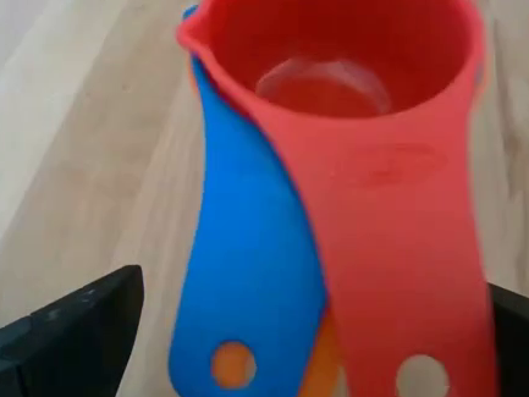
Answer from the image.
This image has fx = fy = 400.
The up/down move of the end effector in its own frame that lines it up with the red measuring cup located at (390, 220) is 3 cm up.
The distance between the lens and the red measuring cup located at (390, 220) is 8 cm.
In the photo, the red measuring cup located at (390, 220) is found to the right of the gripper.
